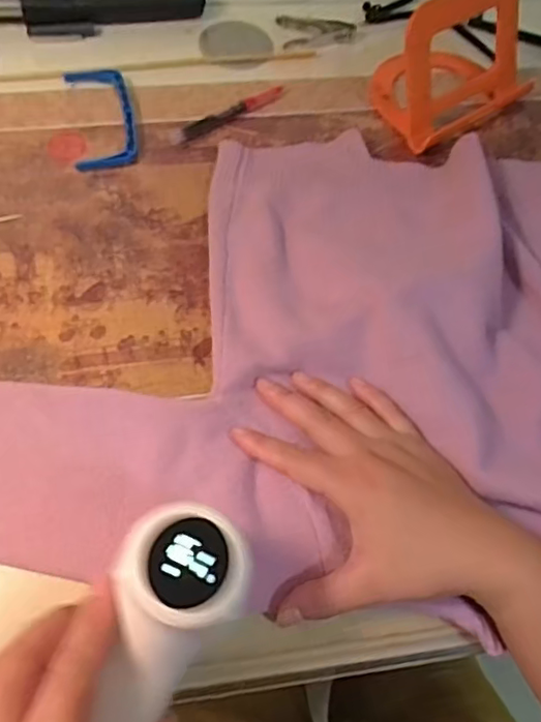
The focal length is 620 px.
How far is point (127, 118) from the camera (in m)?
0.499
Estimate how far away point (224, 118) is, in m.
0.506
